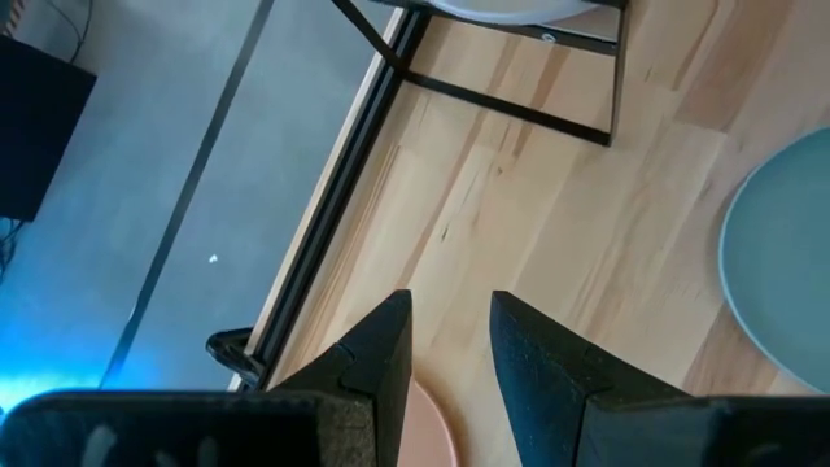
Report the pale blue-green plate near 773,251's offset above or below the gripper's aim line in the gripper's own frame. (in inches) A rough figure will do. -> 2 inches down
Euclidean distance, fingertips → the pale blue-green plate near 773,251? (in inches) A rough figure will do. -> 11 inches
